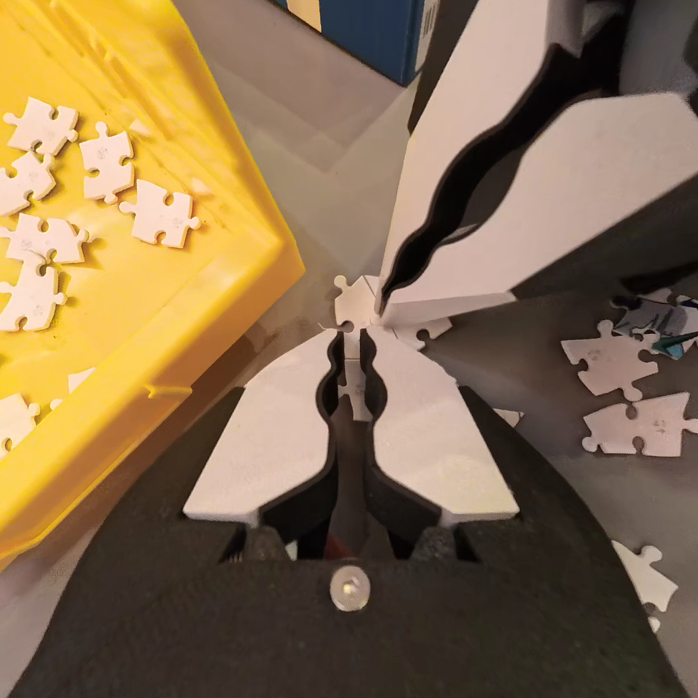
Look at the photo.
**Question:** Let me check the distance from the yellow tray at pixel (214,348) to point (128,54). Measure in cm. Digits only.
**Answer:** 7.7

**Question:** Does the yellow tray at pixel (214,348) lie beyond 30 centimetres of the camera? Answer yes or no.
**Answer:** No

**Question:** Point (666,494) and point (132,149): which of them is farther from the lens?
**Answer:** point (132,149)

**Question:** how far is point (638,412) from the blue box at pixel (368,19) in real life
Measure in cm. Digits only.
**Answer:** 20.0

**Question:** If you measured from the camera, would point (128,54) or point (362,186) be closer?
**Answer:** point (128,54)

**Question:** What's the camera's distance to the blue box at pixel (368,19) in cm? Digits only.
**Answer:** 14.6

